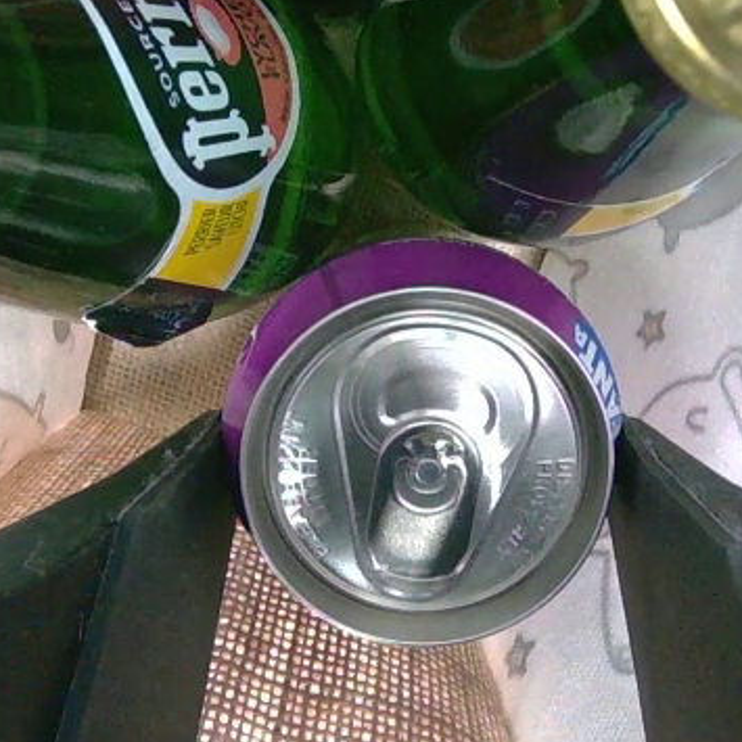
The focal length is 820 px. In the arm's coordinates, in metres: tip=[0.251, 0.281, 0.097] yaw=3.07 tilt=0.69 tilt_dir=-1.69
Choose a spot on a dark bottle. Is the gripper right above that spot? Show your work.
Dark bottle: at (107, 111)
Where the gripper would land: (422, 433)
Error right in the image: about -0.035 m
Error up in the image: about 0.053 m
Image right, in the arm's axes = (cos(yaw), sin(yaw)) = (cos(3.07), sin(3.07)) = (-0.997, 0.072)
Image up, in the arm's axes = (-sin(yaw), cos(yaw)) = (-0.072, -0.997)
Move = error right * image right + error up * image up = -0.035 * (-0.997, 0.072) + 0.053 * (-0.072, -0.997) = (0.031, -0.055) m
New position = tip + move = (0.251, 0.281) + (0.031, -0.055) = (0.282, 0.226) m
Length of the move = sqrt(0.031^2 + (-0.055)^2) = 0.063 m
Lined up (within 0.02 m)? 0.063 >= 0.02, so no
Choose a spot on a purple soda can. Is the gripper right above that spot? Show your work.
Purple soda can: at (425, 408)
Where the gripper would land: (422, 433)
Error right in the image: about 0.000 m
Error up in the image: about 0.014 m
Image right, in the arm's axes = (cos(yaw), sin(yaw)) = (cos(3.07), sin(3.07)) = (-0.997, 0.072)
Image up, in the arm's axes = (-sin(yaw), cos(yaw)) = (-0.072, -0.997)
Move = error right * image right + error up * image up = 0.000 * (-0.997, 0.072) + 0.014 * (-0.072, -0.997) = (-0.001, -0.014) m
New position = tip + move = (0.251, 0.281) + (-0.001, -0.014) = (0.250, 0.267) m
Length of the move = sqrt((-0.001)^2 + (-0.014)^2) = 0.014 m
Lined up (within 0.02 m)? 0.014 < 0.02, so yes
